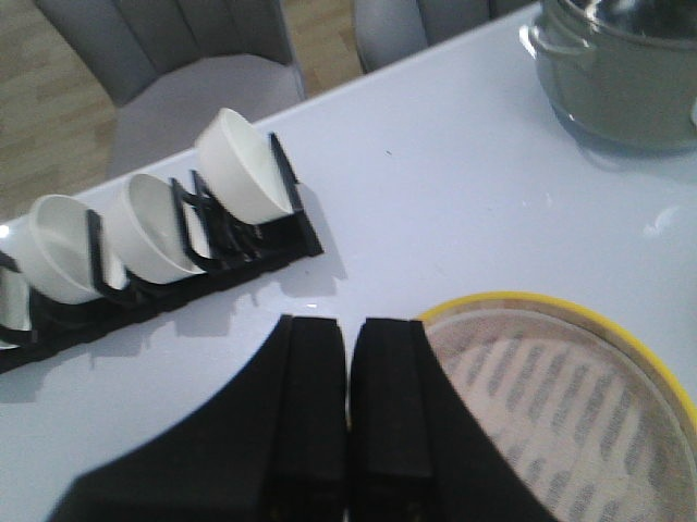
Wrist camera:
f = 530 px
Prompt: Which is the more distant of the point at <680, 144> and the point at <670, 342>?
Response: The point at <680, 144>

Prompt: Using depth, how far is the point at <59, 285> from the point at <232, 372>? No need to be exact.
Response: Approximately 7 inches

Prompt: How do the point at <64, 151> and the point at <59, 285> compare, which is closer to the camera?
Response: The point at <59, 285>

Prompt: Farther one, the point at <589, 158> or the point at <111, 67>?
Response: The point at <111, 67>

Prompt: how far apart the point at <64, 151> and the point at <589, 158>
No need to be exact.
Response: Approximately 79 inches

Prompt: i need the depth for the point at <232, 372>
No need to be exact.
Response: Approximately 21 inches

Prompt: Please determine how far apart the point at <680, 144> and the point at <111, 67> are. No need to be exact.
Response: Approximately 45 inches

